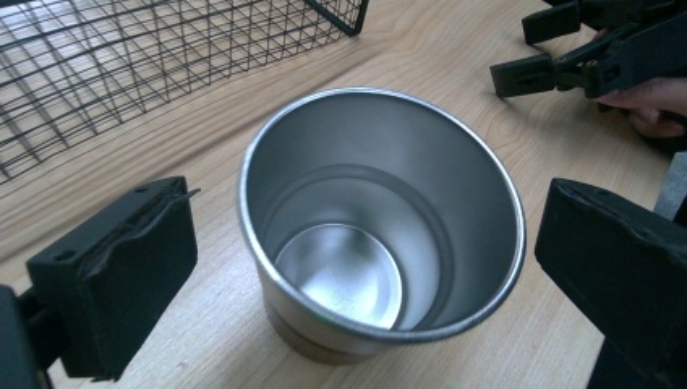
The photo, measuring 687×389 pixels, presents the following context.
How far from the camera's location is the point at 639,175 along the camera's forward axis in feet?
0.802

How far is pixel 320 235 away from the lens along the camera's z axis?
17.0 cm

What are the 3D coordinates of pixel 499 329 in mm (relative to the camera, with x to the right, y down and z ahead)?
(74, 64, 166)

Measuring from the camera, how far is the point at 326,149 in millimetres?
134

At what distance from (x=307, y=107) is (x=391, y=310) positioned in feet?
0.318

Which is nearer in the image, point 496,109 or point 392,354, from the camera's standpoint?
point 392,354

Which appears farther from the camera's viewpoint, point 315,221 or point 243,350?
point 315,221

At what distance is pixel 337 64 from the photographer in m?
0.250

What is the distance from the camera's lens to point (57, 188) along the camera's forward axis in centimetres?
16.5

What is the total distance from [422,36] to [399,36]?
0.021 meters

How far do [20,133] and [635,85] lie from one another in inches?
13.30

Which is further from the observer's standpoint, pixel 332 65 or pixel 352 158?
pixel 332 65

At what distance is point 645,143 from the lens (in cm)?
26.6

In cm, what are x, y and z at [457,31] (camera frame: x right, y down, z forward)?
(9.9, -14.1, 30.3)

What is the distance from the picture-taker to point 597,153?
250 millimetres

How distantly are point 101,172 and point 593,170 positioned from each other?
11.80 inches

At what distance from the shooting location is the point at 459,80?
0.878 feet

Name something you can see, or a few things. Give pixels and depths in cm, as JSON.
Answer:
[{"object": "steel cup", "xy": [381, 219], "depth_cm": 16.3}]
